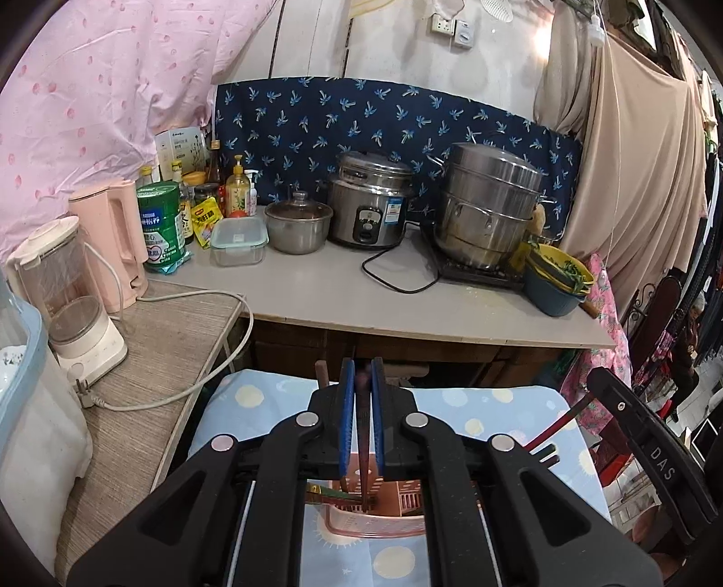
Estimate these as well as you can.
How much distance separates the camera from pixel (451, 291)? Roughly is fine.
~0.70m

How much distance separates the camera from pixel (372, 140)? Roughly is fine.
~0.86m

How much distance separates the camera from pixel (476, 235)? Roughly is fine.
~0.67m

How much distance separates the camera from pixel (465, 296)? Roughly is fine.
~0.69m

How much distance separates the camera from pixel (489, 84)? Roughly is fine.
~0.80m

